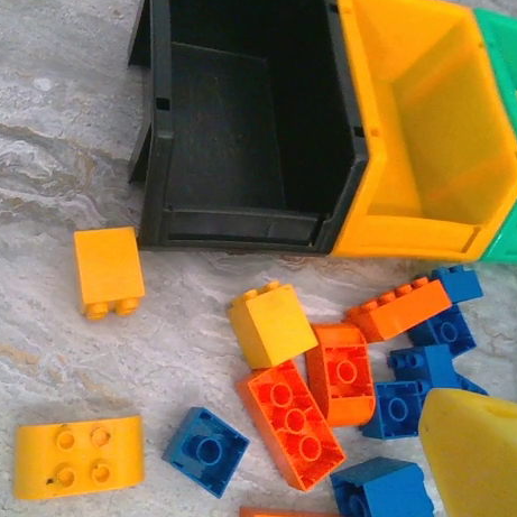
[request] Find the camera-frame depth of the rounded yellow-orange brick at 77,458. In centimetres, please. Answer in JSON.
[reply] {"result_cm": 20.6}
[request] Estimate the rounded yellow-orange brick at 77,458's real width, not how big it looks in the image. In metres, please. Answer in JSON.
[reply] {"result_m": 0.032}
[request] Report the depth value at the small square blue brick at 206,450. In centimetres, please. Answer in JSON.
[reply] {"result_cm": 22.8}
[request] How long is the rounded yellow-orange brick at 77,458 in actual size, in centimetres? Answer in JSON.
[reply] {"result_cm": 6.0}
